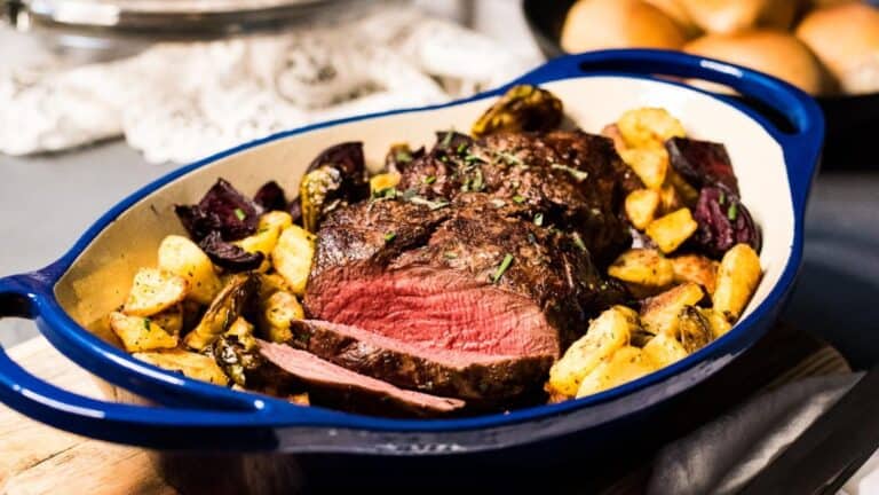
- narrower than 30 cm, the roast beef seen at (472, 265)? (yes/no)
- Yes.
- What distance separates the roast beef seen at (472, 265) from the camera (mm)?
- 585 mm.
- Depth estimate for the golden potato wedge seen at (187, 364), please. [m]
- 0.564 m.
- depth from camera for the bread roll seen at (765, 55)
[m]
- 0.818 m.
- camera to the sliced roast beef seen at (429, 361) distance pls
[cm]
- 56.3 cm.
